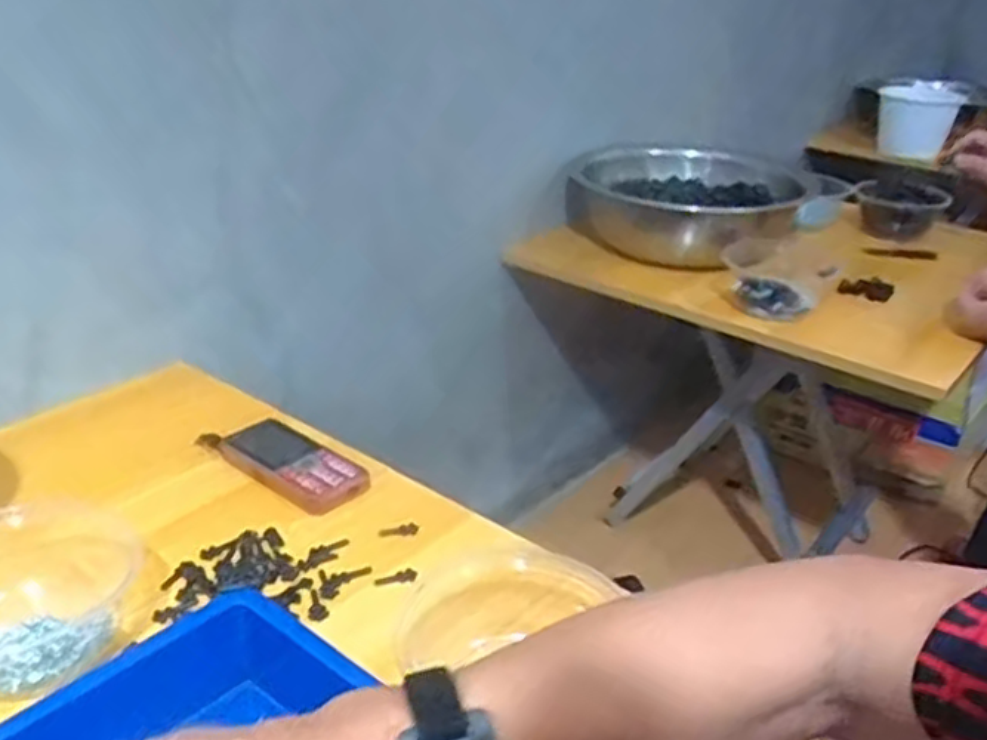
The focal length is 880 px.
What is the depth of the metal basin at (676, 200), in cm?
129.8
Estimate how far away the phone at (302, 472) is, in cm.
71.9
